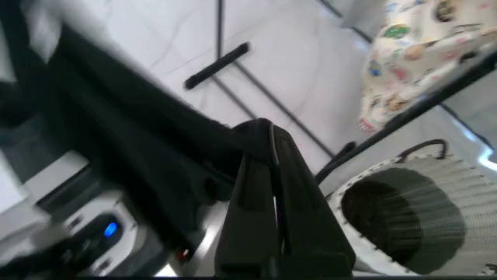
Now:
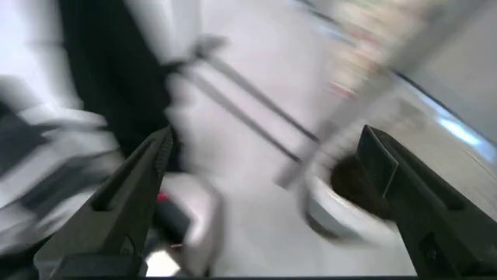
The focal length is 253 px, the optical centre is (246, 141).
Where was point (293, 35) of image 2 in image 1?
[328, 50]
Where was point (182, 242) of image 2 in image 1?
[191, 250]
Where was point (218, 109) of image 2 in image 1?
[243, 118]
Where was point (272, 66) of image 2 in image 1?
[303, 80]
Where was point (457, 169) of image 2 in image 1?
[490, 217]
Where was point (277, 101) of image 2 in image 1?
[303, 117]
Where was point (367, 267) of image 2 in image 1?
out of view
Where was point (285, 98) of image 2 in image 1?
[312, 114]
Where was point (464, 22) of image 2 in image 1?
out of view
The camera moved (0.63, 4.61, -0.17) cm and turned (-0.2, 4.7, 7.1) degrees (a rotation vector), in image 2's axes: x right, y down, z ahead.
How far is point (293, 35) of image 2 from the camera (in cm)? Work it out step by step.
Match in image 1: (328, 50)
Lens distortion: small
Corrected for the turn = (328, 50) rotated by (0.2, -4.7, -7.1) degrees = (294, 43)
Shift in y = 43 - 35 = 8 px, too small to triangulate
Depth ≈ 140.0 cm
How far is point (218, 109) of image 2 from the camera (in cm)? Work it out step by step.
Match in image 1: (243, 118)
Lens distortion: small
Corrected for the turn = (243, 118) rotated by (0.2, -4.7, -7.1) degrees = (219, 119)
Shift in y = 119 - 109 = 10 px
Pixels from centre = 119 - 141 = -22 px
Depth = (focal length · move down - pixels from centre · move ahead) / shift = (253 · 4.61 - (-22) · (-0.17)) / 10 = (1166.33 - 3.74) / 10 = 1162.59 / 10 = 116.3 cm
